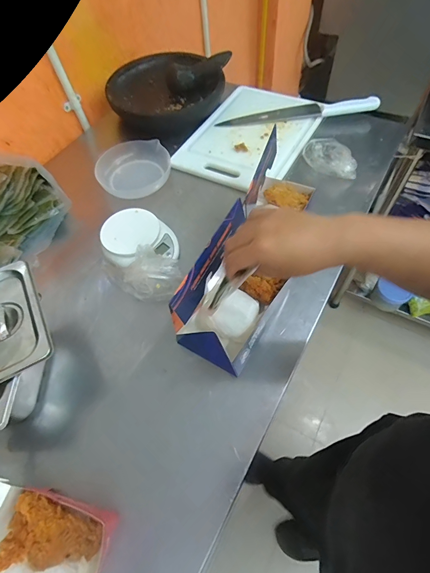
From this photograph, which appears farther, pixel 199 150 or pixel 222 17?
pixel 222 17

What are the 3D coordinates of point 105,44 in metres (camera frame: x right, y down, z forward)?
(-0.280, -0.620, 0.828)

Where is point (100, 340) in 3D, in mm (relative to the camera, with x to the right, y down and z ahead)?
(-183, 87, 518)

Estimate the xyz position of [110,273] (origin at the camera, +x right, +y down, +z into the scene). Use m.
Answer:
(-0.183, -0.024, 0.568)

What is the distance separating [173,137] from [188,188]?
0.594ft

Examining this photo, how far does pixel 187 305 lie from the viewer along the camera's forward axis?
38.9cm

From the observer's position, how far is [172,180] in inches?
27.37

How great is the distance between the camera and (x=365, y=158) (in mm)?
819

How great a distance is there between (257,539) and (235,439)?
2.901 ft

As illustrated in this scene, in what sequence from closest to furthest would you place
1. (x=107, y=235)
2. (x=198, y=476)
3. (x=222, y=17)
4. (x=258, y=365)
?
(x=198, y=476) → (x=258, y=365) → (x=107, y=235) → (x=222, y=17)

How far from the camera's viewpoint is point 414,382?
131.6cm

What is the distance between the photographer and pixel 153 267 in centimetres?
51.0

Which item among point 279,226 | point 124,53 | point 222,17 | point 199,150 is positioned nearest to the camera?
point 279,226

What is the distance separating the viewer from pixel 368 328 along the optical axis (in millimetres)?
1418

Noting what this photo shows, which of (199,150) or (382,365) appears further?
(382,365)

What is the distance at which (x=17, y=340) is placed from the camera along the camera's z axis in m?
0.42

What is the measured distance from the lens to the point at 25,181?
63.1 cm

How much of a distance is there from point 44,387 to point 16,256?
25.4cm

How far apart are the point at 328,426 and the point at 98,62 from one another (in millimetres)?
1376

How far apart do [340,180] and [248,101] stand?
34.3cm

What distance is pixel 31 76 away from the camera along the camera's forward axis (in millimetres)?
700

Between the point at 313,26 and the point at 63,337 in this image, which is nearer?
the point at 63,337

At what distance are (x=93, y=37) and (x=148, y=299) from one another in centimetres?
71.5
